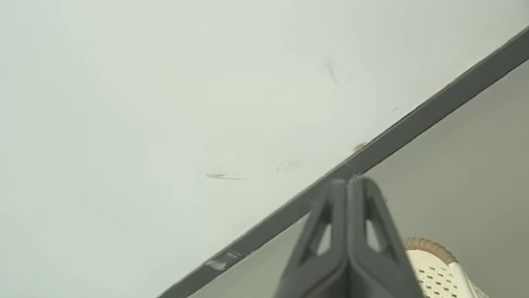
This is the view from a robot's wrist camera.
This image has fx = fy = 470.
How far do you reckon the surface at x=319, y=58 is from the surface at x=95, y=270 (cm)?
60.4
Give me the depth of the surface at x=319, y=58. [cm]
59.9
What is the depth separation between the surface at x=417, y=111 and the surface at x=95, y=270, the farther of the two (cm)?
26.1
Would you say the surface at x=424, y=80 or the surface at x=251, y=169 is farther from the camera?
surface at x=251, y=169
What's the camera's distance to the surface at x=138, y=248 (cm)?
87.6
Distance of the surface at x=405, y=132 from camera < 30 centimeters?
No
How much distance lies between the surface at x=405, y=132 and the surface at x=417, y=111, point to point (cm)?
3.9
